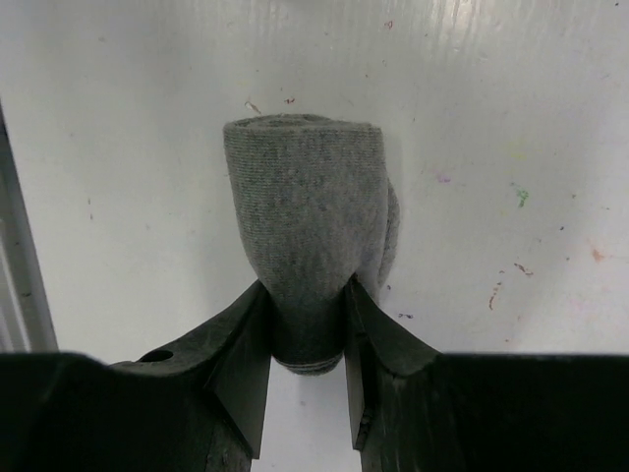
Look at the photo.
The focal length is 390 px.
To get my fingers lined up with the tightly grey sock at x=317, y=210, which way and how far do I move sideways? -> 4 millimetres to the right.
